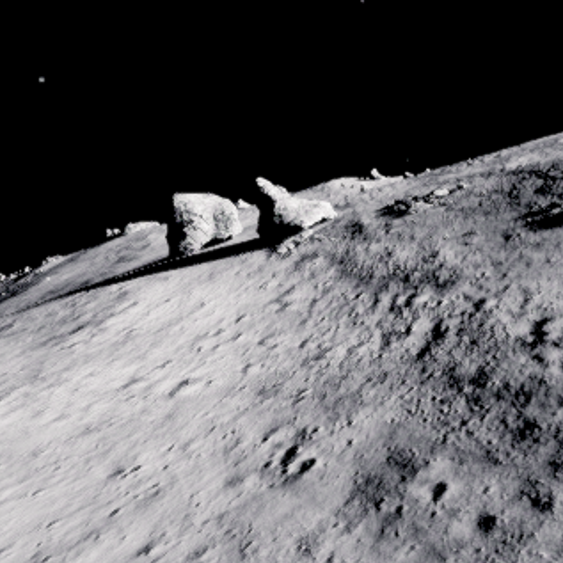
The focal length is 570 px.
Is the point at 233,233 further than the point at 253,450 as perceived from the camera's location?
Yes

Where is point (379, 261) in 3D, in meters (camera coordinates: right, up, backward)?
(6.43, 1.45, -36.91)

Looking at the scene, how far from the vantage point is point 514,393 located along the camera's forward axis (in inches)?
645

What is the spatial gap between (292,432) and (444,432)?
17.2 feet

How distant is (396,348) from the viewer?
24.0 m

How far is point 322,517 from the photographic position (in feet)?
43.5

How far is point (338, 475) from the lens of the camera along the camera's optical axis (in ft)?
49.6

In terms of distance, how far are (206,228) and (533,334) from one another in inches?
1671

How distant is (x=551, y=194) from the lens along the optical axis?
119 ft

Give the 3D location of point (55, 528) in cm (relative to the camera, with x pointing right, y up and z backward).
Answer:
(-558, -595, -1637)

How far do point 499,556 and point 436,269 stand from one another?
23.8 meters

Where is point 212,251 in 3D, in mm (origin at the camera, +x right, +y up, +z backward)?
(-6484, 3293, -55967)

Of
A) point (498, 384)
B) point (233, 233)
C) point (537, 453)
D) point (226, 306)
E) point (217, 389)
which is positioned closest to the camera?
point (537, 453)

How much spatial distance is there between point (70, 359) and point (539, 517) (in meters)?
28.1

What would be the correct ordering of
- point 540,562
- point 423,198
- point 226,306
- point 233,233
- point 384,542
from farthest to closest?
1. point 233,233
2. point 423,198
3. point 226,306
4. point 384,542
5. point 540,562

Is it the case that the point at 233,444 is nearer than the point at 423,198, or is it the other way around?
the point at 233,444

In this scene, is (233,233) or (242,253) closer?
(242,253)

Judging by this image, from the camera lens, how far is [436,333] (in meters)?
24.2

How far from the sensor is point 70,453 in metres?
21.8

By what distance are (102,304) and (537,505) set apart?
39.1m

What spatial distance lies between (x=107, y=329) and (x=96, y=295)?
1245cm

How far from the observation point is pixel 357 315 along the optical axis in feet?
98.0

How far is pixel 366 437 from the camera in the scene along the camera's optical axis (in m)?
16.9
